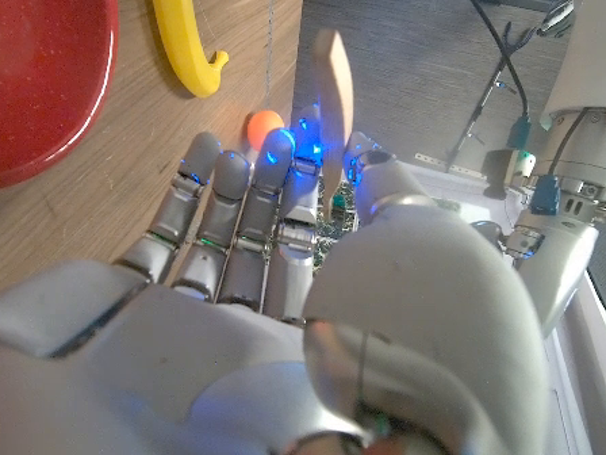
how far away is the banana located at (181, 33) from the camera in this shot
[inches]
11.1 in

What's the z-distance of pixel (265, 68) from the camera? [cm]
59.4 cm

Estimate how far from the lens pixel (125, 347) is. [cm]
5.8 cm

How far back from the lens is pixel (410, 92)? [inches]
74.4 in

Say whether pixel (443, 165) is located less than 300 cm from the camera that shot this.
yes

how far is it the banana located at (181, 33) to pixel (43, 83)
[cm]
14.8 cm

